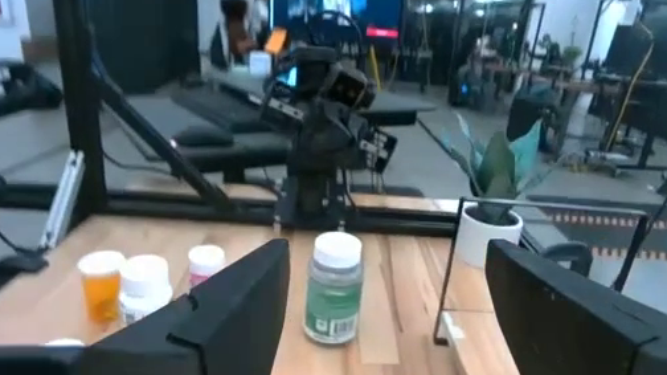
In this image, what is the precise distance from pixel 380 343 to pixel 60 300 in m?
0.377

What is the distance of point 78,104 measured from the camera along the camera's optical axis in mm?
666

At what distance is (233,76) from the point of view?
137.1cm

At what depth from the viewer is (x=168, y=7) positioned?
4397mm

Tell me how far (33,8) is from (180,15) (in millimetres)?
1318

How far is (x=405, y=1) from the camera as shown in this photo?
3.304ft

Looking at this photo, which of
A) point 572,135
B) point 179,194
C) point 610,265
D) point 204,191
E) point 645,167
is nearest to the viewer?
point 204,191

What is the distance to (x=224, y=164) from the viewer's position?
2.996ft

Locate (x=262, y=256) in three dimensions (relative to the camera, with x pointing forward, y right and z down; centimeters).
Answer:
(9.4, -1.5, 1.5)

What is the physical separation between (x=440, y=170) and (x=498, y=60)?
2.210m

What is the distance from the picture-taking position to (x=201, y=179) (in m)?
0.717

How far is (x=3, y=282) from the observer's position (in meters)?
0.535

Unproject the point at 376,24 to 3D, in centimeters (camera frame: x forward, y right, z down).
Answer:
(106.7, 11.0, -41.2)

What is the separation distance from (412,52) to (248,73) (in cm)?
377.2

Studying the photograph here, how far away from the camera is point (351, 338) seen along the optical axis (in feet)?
1.599

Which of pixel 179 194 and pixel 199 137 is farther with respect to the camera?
pixel 199 137

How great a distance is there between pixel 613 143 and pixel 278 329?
455.5cm

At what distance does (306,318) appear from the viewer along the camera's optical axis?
47.6 centimetres

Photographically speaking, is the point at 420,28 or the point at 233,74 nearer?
the point at 233,74

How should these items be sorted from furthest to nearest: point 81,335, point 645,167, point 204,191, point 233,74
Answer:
point 645,167 > point 233,74 > point 204,191 > point 81,335

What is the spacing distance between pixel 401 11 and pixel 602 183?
3.343 meters

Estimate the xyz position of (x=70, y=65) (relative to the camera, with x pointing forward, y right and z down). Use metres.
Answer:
(0.645, -0.389, -0.181)
